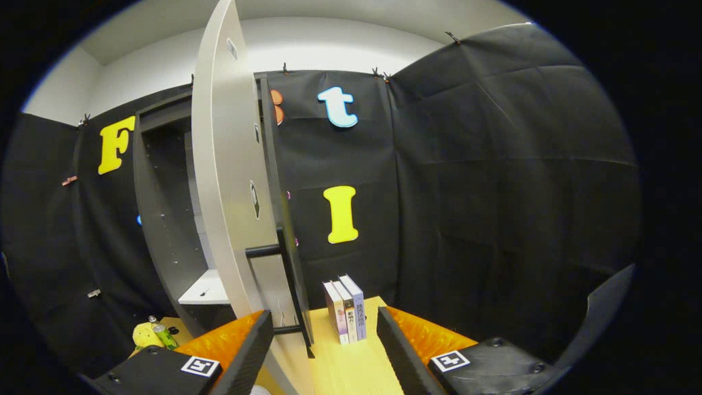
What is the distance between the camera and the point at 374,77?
3.678 feet

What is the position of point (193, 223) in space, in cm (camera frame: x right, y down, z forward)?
(-53.6, 9.1, 61.8)

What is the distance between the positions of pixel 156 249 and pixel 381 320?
55.6 cm

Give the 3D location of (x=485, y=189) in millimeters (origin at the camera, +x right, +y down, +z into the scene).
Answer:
(509, -46, 734)

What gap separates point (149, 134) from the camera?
0.390 metres

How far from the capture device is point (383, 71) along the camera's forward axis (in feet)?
3.758

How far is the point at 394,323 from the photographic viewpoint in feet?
0.349

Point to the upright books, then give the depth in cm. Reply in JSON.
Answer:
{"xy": [347, 307], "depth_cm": 58.1}

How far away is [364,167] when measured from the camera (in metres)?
1.089

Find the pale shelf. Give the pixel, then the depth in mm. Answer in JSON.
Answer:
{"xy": [206, 289], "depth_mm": 474}

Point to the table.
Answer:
(352, 385)

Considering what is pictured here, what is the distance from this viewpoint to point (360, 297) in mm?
592

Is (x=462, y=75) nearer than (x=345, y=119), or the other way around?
(x=462, y=75)

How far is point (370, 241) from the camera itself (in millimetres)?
1113

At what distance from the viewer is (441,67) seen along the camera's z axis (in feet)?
2.462

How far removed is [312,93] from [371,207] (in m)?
0.714

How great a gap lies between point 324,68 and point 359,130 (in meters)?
0.462

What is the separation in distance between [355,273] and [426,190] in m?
0.599

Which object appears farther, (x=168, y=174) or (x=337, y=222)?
(x=337, y=222)

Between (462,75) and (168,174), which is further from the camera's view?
(462,75)
